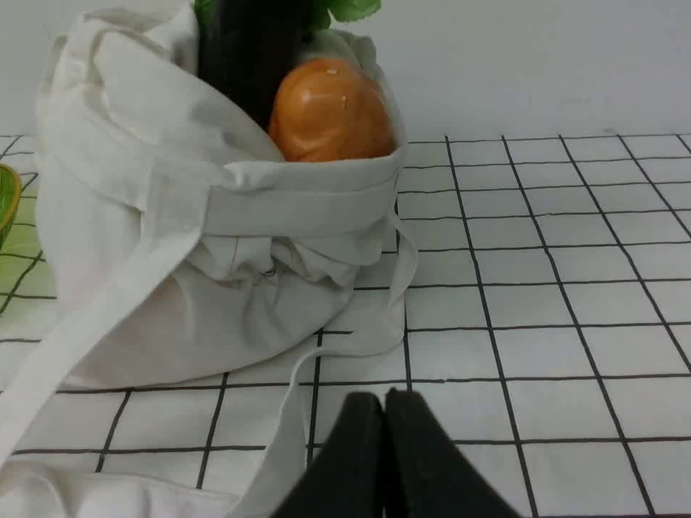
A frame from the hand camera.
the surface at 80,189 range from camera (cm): 29.2
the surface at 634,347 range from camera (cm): 35.0
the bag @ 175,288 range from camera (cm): 29.2
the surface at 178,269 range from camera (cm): 28.5
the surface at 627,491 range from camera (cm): 28.0
